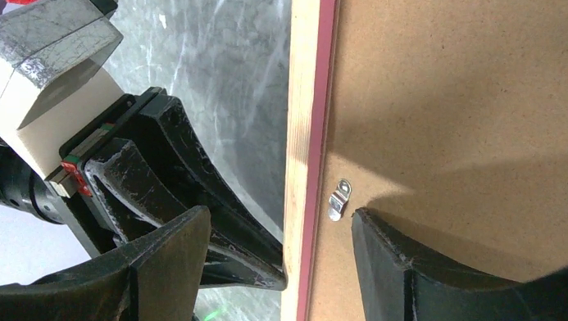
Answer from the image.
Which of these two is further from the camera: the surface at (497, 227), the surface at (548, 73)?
The surface at (497, 227) is the farther one.
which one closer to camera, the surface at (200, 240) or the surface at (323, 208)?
I'd say the surface at (200, 240).
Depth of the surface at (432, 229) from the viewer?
Estimated at 125 mm.
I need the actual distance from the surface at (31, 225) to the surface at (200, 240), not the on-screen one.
I'd say 642 mm.
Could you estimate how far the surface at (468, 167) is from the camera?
It's roughly 106 mm from the lens.
